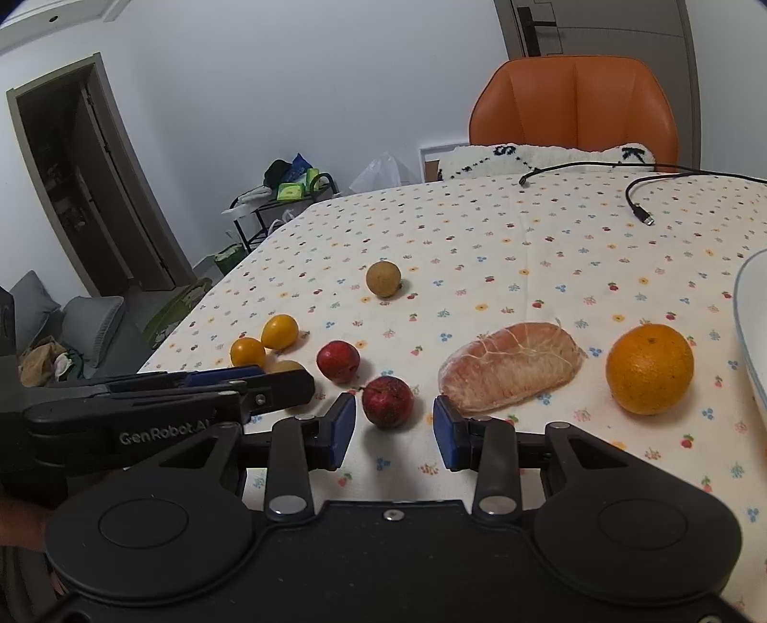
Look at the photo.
How wide does the red fruit near 336,358 measure?
1: 1.1 cm 2: 2.3 cm
2: 2.3 cm
Which sits in front relative to the camera, the orange near 651,364 or the red fruit near 336,358?
1: the red fruit 2: the orange
2: the orange
